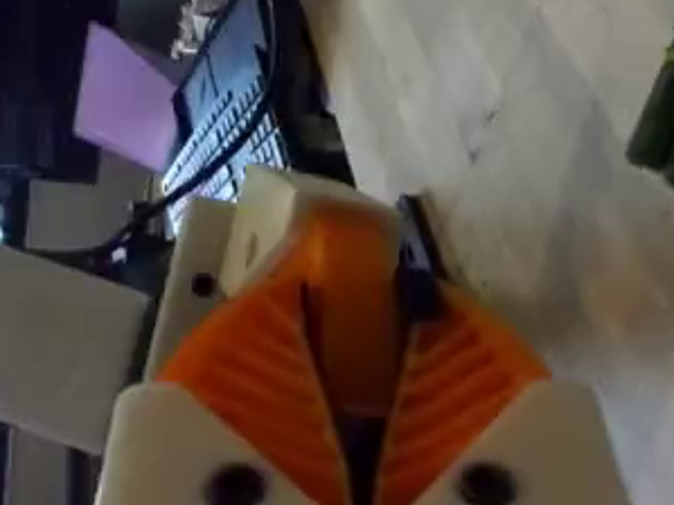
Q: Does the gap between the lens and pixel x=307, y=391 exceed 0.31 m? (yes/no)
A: No.
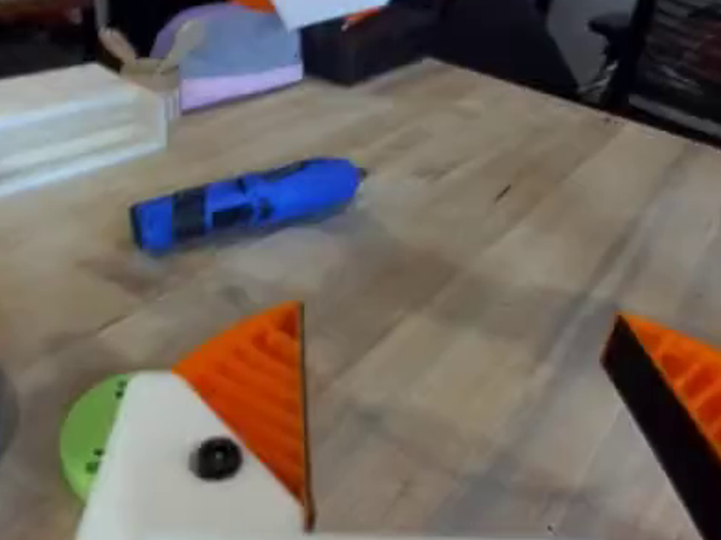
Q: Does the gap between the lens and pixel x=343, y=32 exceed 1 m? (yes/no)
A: No.
